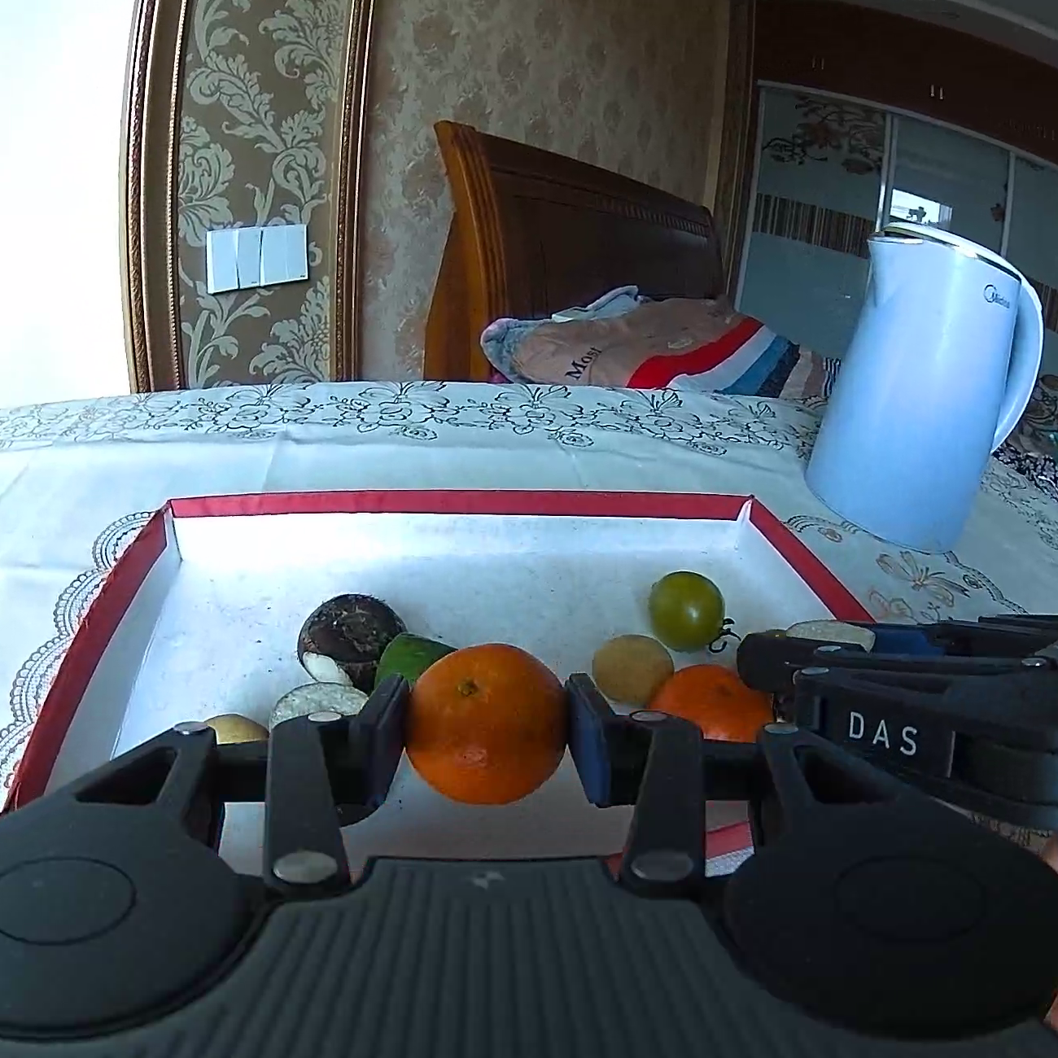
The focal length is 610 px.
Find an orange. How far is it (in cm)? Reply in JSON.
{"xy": [485, 714], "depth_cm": 13.0}
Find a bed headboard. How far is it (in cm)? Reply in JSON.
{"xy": [548, 233], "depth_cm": 123.8}
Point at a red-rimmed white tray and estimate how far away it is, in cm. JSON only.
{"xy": [191, 626], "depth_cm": 24.3}
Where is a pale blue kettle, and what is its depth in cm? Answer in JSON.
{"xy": [937, 376], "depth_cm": 33.1}
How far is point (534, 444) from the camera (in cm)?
45.1
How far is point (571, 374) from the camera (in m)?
1.02
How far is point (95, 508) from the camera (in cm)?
32.1
